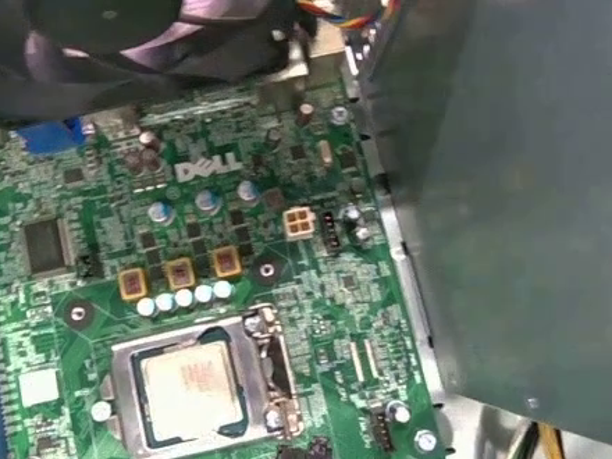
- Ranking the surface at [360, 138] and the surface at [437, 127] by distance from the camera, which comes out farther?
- The surface at [360, 138].
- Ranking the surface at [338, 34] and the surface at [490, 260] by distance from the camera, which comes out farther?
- The surface at [338, 34].
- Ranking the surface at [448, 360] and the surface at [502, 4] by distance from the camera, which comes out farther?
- The surface at [448, 360].
